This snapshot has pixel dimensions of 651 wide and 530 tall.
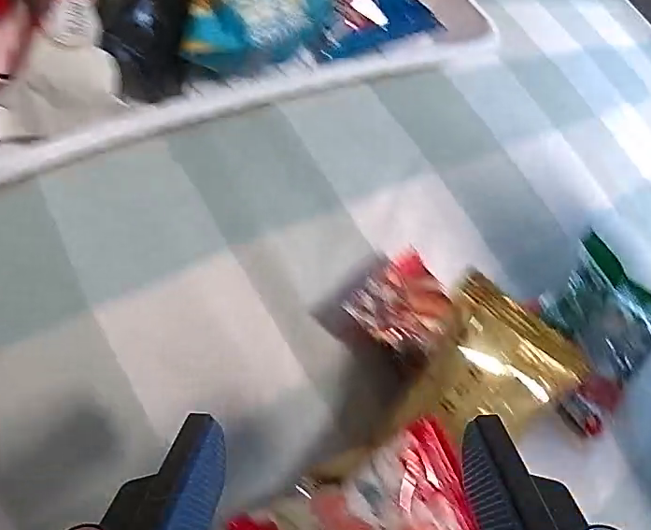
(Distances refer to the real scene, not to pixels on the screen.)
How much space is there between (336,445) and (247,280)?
0.06 meters

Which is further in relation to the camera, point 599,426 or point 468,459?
point 599,426

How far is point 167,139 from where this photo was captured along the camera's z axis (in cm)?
21.4

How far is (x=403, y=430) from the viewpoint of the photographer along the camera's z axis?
15.9 centimetres

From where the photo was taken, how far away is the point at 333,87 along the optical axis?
0.851ft

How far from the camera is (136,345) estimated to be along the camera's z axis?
0.570 ft

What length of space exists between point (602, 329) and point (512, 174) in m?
0.09

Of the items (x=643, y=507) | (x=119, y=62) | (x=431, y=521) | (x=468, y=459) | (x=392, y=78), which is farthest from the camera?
(x=392, y=78)

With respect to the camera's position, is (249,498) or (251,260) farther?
(251,260)

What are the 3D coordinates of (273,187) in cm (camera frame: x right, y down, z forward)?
(-2.0, -3.0, 22.0)

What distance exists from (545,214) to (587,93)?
135 mm

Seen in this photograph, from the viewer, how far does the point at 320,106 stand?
250 millimetres

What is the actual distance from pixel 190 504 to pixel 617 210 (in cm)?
28.7

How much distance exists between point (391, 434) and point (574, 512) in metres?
0.09

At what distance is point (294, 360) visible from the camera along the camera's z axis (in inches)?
7.46

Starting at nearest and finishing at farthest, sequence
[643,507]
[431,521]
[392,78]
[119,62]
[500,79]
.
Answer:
[431,521], [119,62], [643,507], [392,78], [500,79]

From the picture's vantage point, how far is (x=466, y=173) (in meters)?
0.26

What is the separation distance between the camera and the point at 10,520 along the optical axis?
0.14 meters

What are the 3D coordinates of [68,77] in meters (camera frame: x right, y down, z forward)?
(-0.085, -0.062, 0.171)

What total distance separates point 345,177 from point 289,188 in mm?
26

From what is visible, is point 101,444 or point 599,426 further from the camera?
point 599,426

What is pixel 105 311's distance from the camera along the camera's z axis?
0.574 feet

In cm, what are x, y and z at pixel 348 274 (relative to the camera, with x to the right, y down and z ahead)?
(0.9, 0.3, 21.3)
